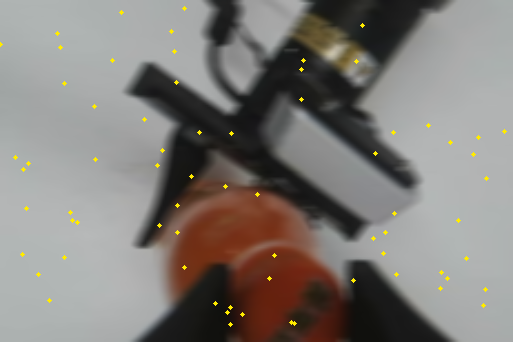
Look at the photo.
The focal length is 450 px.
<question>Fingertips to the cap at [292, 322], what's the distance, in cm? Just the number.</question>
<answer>1.1</answer>
